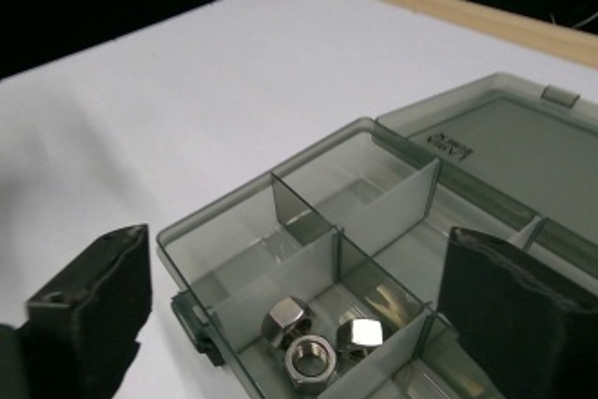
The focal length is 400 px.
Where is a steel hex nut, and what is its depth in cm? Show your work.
Location: (287, 318)
Endpoints: (268, 340), (304, 305)
Size in the image = sqrt((304 - 268)**2 + (340 - 305)**2) = 50 px
True size ~ 2.2 cm
Depth = focal length * true size / size in the image = 400 * 2.2 / 50 = 17.6 cm
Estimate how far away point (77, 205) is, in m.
0.27
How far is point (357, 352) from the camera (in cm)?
16.5
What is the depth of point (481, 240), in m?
0.08
